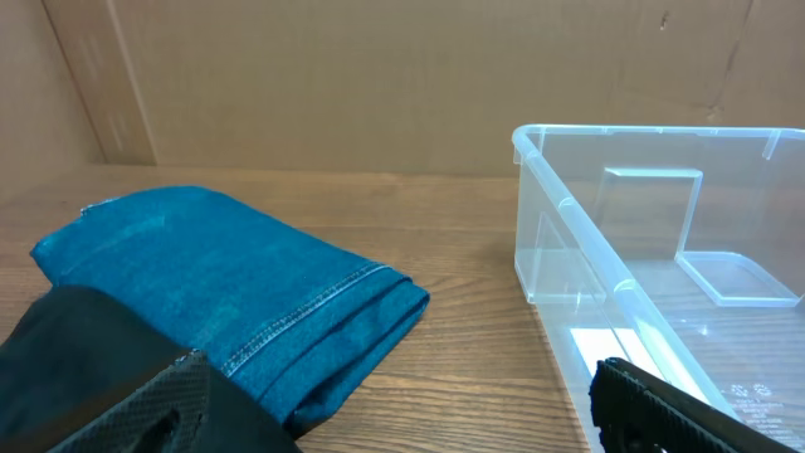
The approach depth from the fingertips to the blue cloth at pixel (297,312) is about 0.160 m.
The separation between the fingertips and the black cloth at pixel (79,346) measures 0.232 m.
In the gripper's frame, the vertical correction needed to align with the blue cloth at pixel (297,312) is 0.108 m down.
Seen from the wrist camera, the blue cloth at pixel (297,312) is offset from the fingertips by 0.075 m to the left.
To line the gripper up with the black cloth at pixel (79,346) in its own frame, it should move 0.185 m to the left and 0.091 m down.
